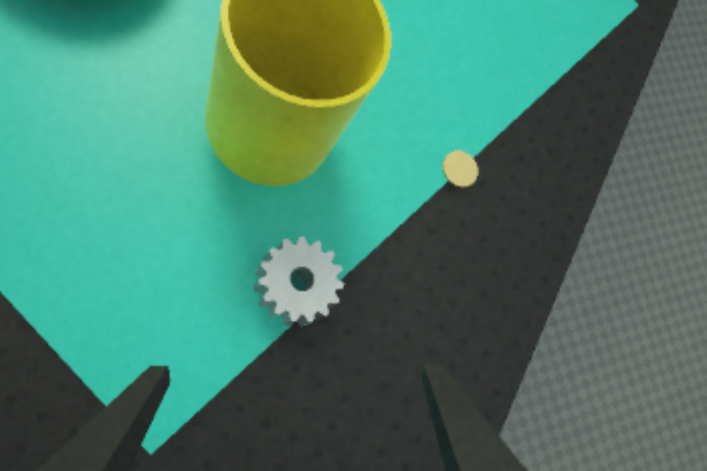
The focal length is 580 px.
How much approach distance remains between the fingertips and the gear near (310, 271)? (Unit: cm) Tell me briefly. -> The gear near (310, 271) is 16.7 centimetres ahead.
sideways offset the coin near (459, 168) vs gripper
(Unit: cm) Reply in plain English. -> 9.2 centimetres to the right to line up with the coin near (459, 168).
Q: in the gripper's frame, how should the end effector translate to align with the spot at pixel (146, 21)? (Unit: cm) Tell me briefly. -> About 10.0 centimetres to the left and 10.2 centimetres up.
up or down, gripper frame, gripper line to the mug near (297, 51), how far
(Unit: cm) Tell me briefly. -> The mug near (297, 51) is 8.5 centimetres up.
